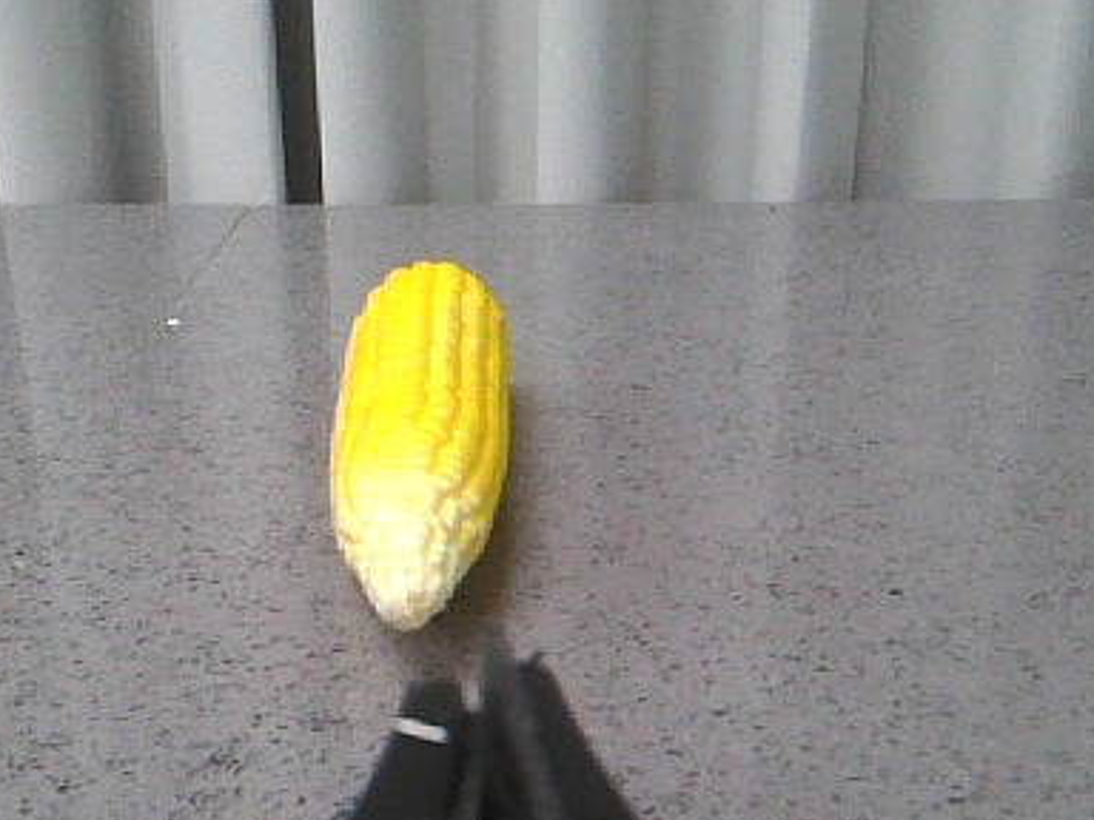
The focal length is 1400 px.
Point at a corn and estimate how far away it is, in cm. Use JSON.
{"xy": [423, 400], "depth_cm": 35.6}
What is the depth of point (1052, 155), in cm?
71.6
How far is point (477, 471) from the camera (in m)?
0.338
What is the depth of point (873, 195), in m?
0.746
